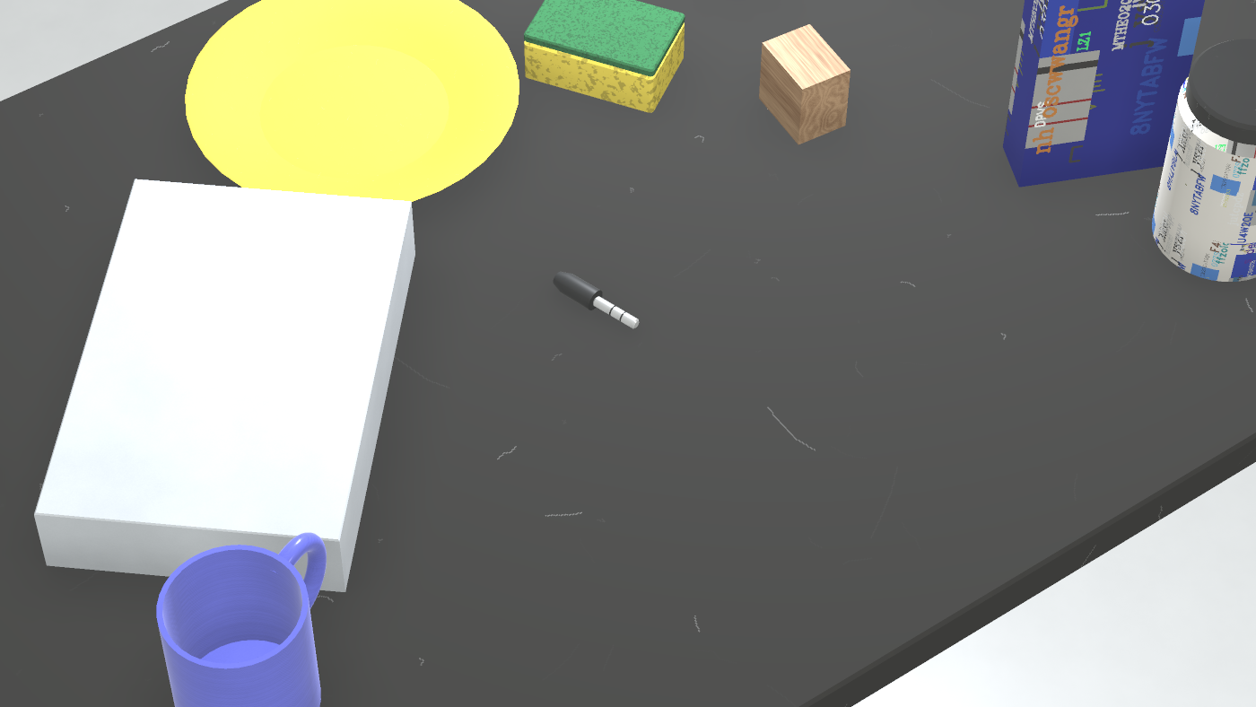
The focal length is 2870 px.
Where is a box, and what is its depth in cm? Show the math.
Location: (230, 379)
Endpoints: (83, 353), (381, 415)
Size in the image = sqrt((381 - 83)^2 + (415 - 353)^2) = 304 px
Real size: about 16.7 cm
Depth = focal length * real size / size in the image = 2870 * 16.7 / 304 = 157.7 cm
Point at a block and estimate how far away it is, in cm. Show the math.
Location: (804, 83)
Endpoints: (784, 34), (825, 133)
Size in the image = sqrt((825 - 784)^2 + (133 - 34)^2) = 107 px
Real size: about 6.5 cm
Depth = focal length * real size / size in the image = 2870 * 6.5 / 107 = 174.3 cm
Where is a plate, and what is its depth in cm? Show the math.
Location: (353, 96)
Endpoints: (186, 100), (518, 100)
Size in the image = 518 - 186 = 332 px
Real size: about 20.1 cm
Depth = focal length * real size / size in the image = 2870 * 20.1 / 332 = 173.8 cm
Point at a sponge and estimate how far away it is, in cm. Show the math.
Location: (606, 49)
Endpoints: (529, 24), (678, 66)
Size in the image = sqrt((678 - 529)^2 + (66 - 24)^2) = 155 px
Real size: about 9.5 cm
Depth = focal length * real size / size in the image = 2870 * 9.5 / 155 = 175.9 cm
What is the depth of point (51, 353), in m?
1.638
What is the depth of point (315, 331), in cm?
158.8
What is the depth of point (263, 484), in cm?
151.9
